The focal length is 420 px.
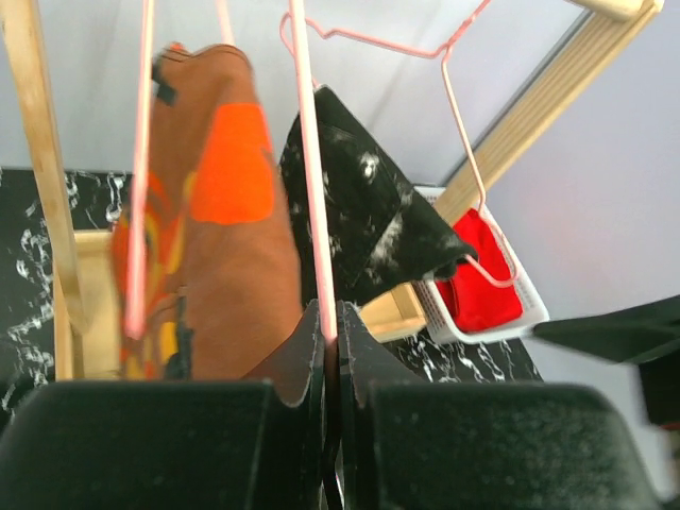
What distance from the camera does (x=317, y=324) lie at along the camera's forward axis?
11.6 cm

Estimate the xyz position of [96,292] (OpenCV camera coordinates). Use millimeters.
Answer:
(-358, 49, 598)

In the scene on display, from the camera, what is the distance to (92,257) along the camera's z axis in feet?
2.032

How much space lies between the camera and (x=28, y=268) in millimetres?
583

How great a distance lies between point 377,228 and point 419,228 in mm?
47

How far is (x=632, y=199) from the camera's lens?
0.736 m

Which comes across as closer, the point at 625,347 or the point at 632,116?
the point at 625,347

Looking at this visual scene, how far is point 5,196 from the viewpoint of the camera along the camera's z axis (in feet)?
2.061

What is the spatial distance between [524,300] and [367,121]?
0.488 meters

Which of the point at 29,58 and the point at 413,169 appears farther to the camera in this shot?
the point at 413,169

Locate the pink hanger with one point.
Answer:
[316, 211]

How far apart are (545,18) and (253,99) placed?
73.7cm

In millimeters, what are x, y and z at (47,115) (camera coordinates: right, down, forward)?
(-206, -101, 286)

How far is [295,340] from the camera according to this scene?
0.103 metres

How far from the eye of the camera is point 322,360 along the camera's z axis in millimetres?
94

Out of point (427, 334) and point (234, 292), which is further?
point (427, 334)

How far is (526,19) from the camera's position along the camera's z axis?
0.743 metres

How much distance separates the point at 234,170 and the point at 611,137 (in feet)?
2.596
